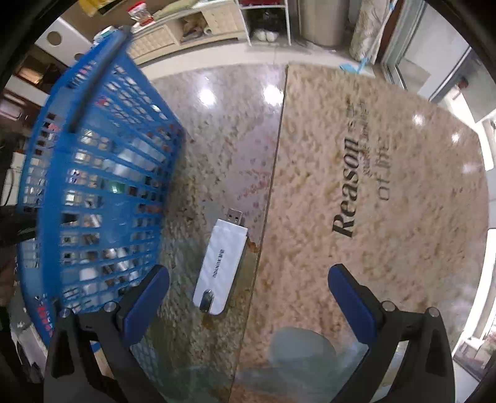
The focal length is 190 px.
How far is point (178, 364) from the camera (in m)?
0.177
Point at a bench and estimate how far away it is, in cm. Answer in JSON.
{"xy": [356, 154], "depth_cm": 16.8}
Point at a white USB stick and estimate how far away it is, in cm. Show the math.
Location: (221, 267)
Edge pixels: (202, 262), (236, 273)
Size in pixels = sqrt((236 - 202)^2 + (273 - 262)^2) = 36 px
Real size: about 3.4 cm
Distance from the camera = focal length * real size / size in pixels = 190 * 3.4 / 36 = 17.9 cm
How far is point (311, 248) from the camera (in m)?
0.167
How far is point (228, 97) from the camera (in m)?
0.213
